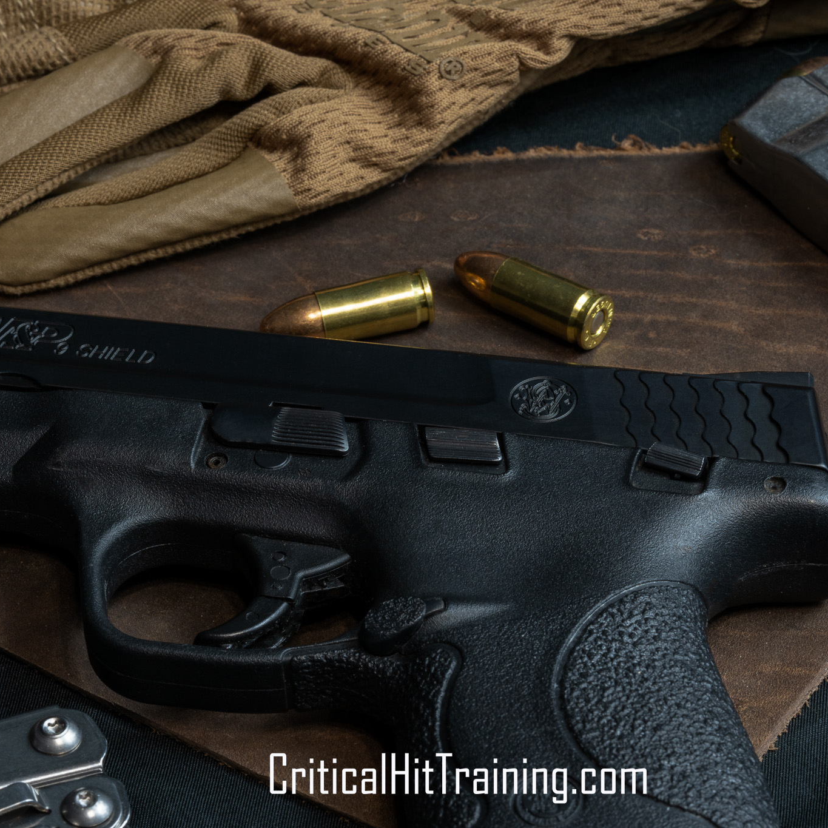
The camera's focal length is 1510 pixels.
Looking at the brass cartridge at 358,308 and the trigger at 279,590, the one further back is the brass cartridge.
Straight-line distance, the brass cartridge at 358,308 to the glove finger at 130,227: 0.04 meters.
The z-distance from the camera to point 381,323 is 0.26 meters.
